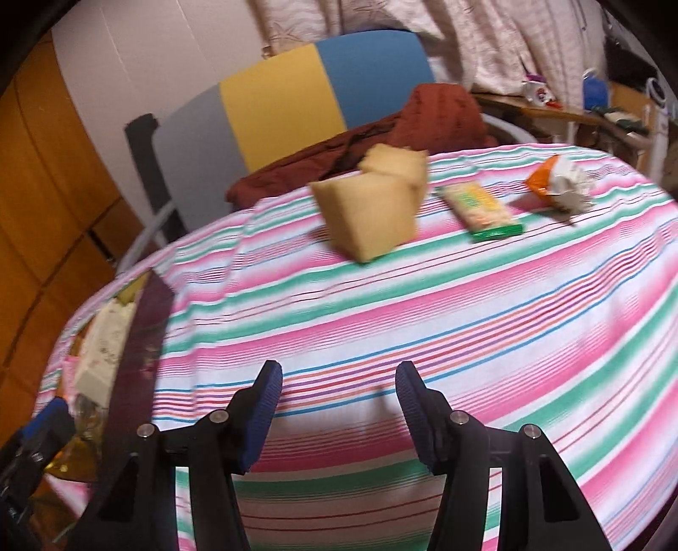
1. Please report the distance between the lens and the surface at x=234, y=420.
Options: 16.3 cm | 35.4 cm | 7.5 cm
7.5 cm
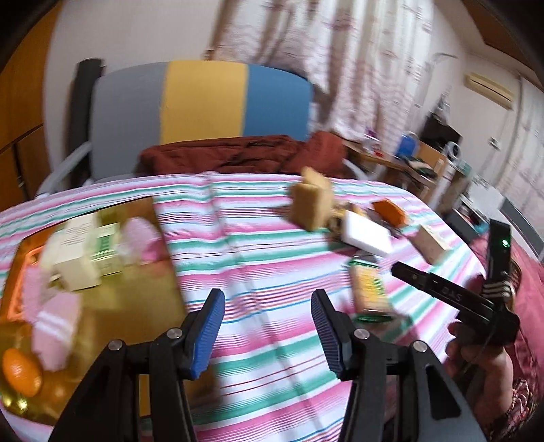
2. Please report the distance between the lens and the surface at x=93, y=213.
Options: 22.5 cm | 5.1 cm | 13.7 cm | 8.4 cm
22.5 cm
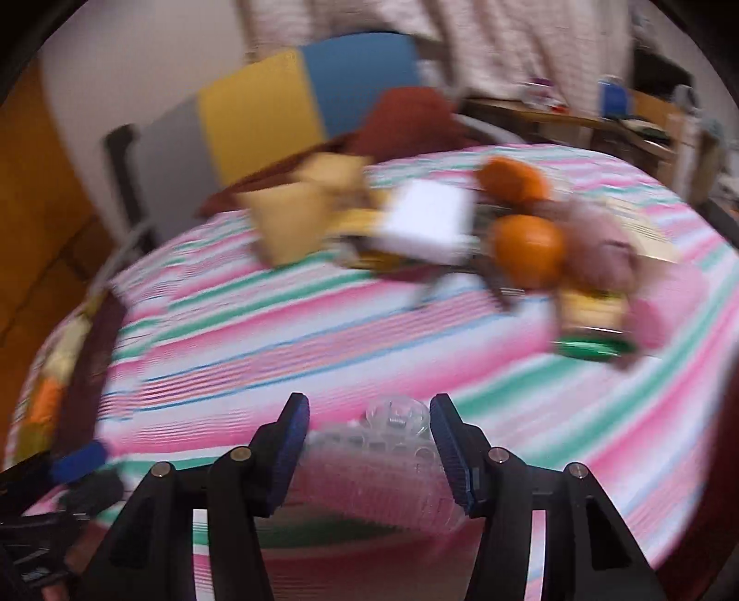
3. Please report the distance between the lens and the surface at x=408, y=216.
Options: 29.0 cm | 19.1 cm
19.1 cm
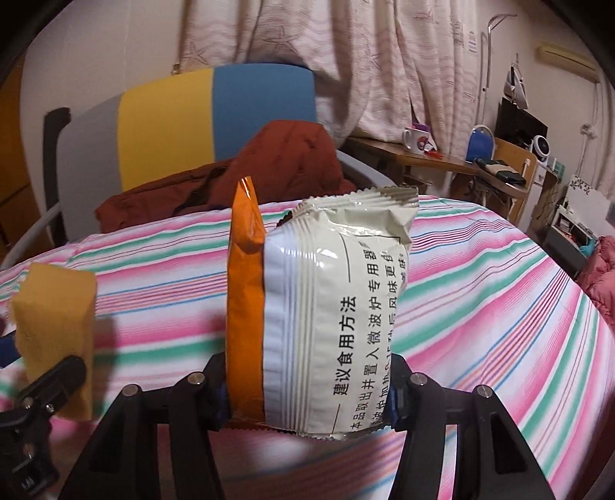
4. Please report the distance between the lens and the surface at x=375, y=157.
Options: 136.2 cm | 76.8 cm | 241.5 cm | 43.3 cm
76.8 cm
